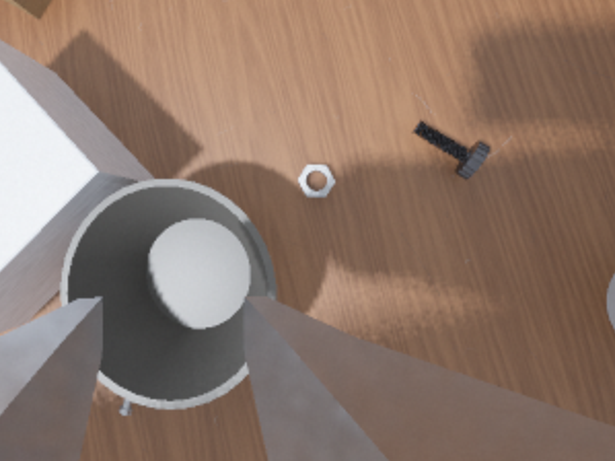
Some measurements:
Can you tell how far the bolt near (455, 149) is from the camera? Around 27.8 cm.
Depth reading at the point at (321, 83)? 28.8 cm from the camera.
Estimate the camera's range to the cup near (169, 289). It's roughly 28.4 cm from the lens.
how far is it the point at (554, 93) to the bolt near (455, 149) Estimated: 5.9 cm.
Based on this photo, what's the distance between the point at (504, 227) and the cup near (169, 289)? Estimated: 16.9 cm.
